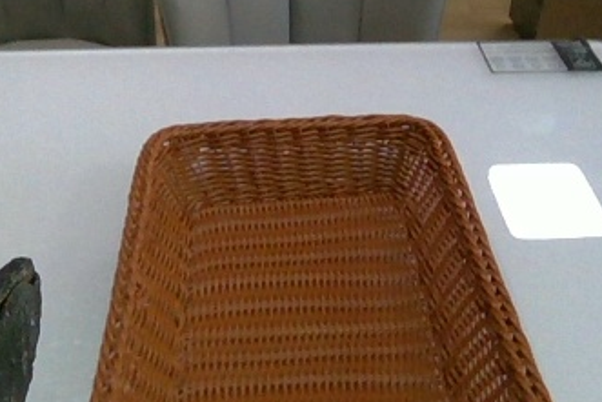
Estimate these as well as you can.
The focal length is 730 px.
[request] How far ahead of the fingertips is the basket seen at 319,375, measured along the gripper's pointing direction? Measure in cm. No need to be exact. Tell me briefly.
[reply] About 24 cm, forward only.
[request] Vertical misalignment, gripper frame, to the basket seen at 319,375: how much and which way? Measure in cm. No need to be exact. Tell me briefly.
[reply] About 30 cm down.
